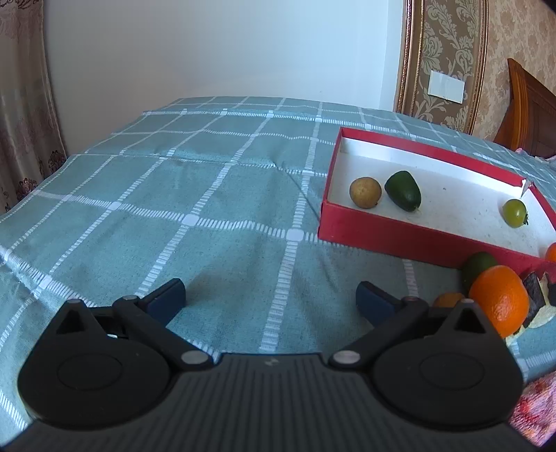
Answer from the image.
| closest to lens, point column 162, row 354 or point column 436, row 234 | point column 162, row 354 |
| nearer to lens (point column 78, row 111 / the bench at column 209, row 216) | the bench at column 209, row 216 |
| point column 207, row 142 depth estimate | 34.6 cm |
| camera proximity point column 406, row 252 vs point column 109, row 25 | point column 406, row 252 |
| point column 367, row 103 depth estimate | 79.0 cm |
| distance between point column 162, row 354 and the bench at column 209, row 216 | 15.9 cm |
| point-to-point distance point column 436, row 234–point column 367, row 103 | 79.3 cm |
